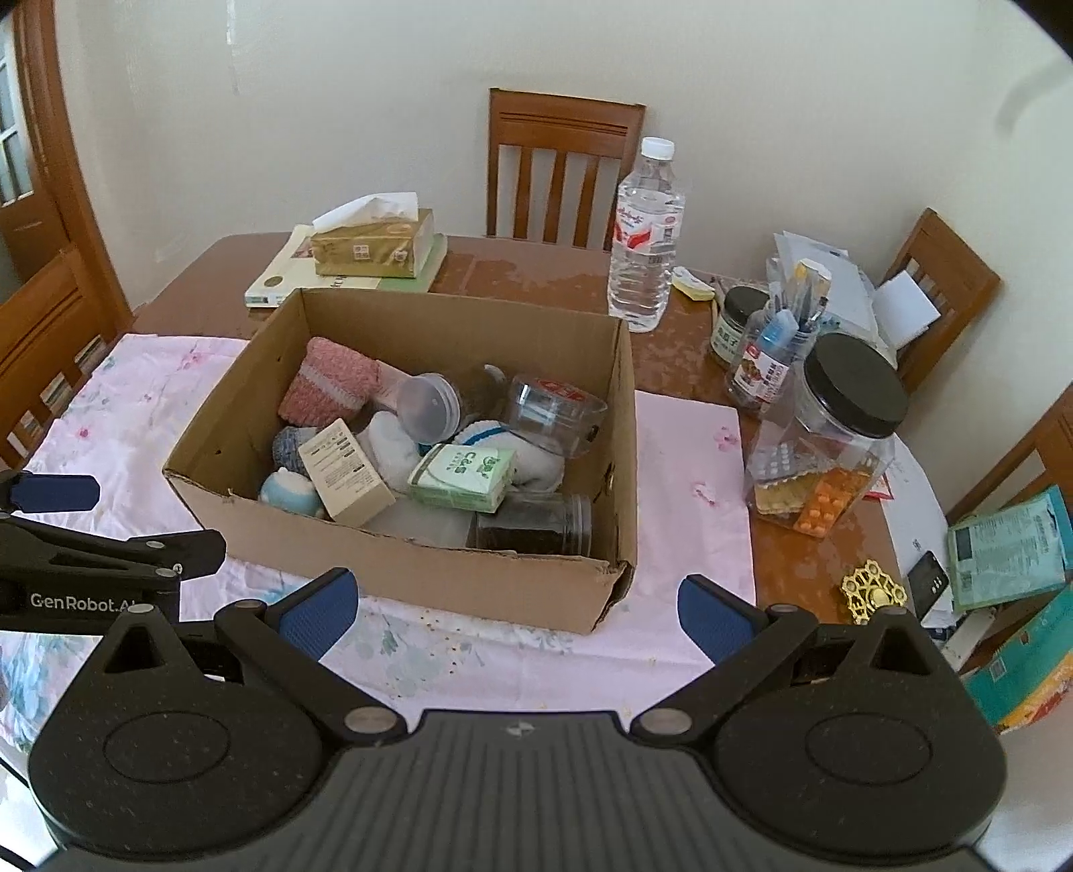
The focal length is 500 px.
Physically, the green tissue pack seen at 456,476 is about 68 mm in length.
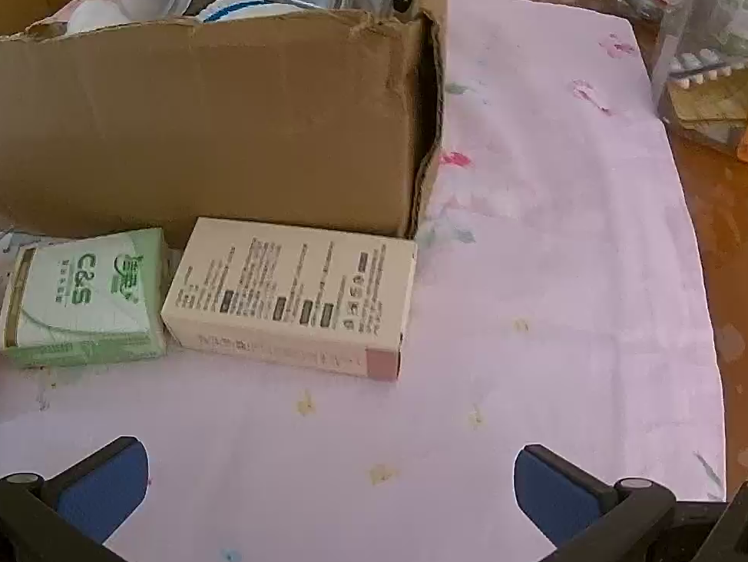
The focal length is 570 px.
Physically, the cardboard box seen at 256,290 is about 78 mm in length.
